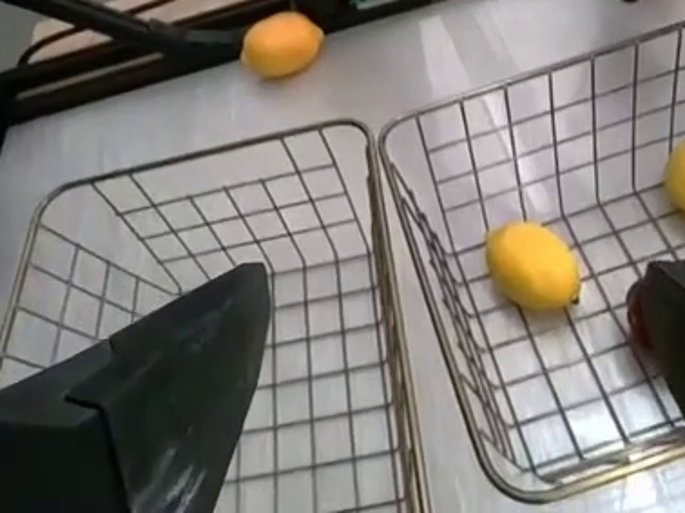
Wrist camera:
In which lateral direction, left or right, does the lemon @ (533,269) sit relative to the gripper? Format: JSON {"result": "right"}
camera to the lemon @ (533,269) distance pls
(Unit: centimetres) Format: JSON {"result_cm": 37.2}
